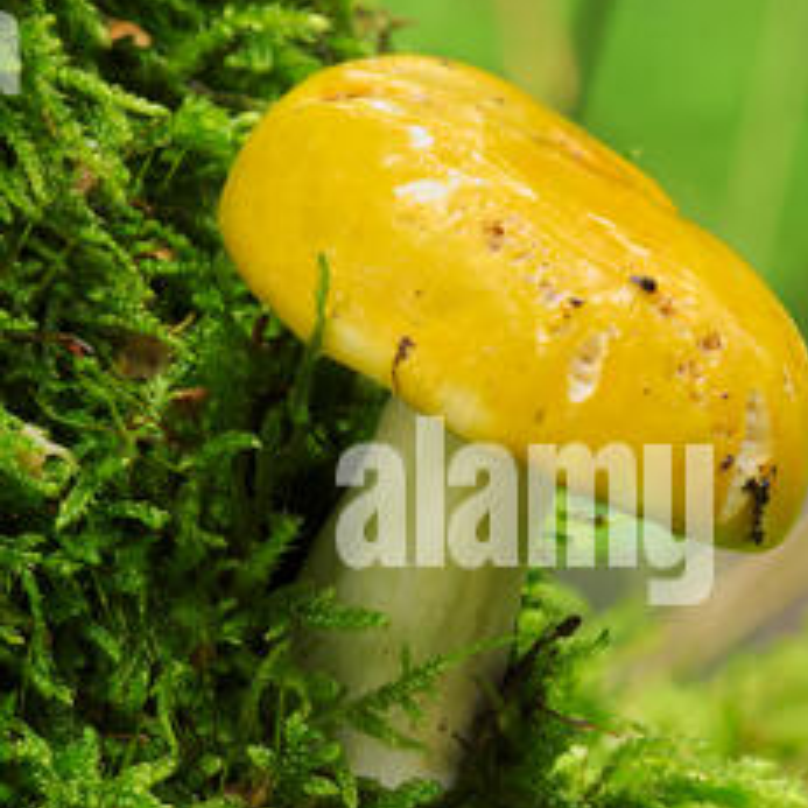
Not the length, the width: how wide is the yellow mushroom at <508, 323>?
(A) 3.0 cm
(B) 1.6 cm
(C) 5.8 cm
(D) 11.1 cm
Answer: (C)
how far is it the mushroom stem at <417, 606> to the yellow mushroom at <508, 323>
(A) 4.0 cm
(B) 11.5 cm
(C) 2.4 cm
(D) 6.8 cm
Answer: (A)
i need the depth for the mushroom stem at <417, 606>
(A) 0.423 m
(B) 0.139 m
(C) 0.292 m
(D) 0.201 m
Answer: (D)
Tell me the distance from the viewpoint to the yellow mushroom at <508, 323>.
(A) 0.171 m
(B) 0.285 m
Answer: (A)
